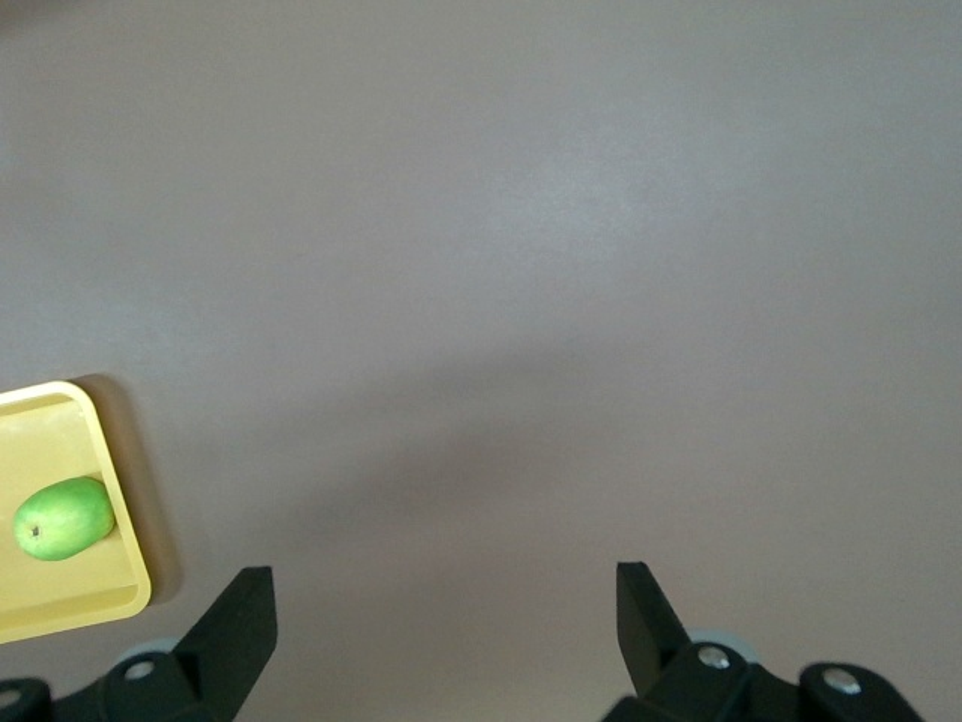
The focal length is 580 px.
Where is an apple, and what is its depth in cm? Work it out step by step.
Location: (65, 519)
Opposite edges: (50, 487), (75, 554)
Apparent span = √((75 − 50)² + (554 − 487)²) = 72 px
True span ≈ 7.3 cm
Depth = focal length × true span / apparent span = 580 × 7.3 / 72 = 58.8 cm
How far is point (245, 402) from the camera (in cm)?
60.9
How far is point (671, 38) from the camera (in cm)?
53.5
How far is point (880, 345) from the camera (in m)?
0.566
